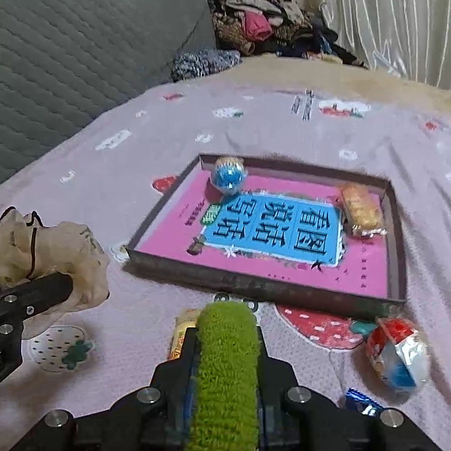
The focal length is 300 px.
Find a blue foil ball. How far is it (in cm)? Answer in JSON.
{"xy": [228, 175], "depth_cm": 40.1}
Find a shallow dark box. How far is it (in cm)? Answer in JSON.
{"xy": [399, 239], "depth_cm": 31.6}
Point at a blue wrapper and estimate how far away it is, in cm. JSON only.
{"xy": [362, 402], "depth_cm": 19.5}
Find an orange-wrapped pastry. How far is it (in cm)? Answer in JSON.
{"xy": [362, 209], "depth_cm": 35.0}
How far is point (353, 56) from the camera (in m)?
1.608
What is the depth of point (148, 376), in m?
0.247
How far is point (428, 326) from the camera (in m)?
0.252
